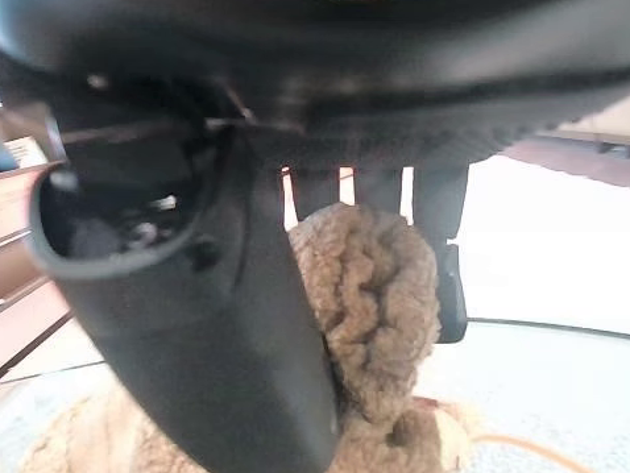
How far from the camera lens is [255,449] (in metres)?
0.073

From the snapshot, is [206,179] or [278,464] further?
[278,464]

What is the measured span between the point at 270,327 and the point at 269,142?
0.093 feet

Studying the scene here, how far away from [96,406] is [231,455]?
9.5cm

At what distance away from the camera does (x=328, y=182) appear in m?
0.109

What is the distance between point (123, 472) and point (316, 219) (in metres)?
0.107

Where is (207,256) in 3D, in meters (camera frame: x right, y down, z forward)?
(-0.014, 0.003, 0.052)

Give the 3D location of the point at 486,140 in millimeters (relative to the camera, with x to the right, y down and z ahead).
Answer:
(28, -15, 64)

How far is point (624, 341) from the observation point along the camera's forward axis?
0.134m

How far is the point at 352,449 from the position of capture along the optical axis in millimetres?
87

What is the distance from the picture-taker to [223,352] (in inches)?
2.32

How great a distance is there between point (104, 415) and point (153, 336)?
0.109 m

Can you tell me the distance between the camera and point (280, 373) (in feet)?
0.210

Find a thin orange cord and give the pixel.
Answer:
(577, 469)

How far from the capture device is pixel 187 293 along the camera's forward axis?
53 millimetres

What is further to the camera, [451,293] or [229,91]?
[451,293]

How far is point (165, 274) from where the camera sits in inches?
2.02
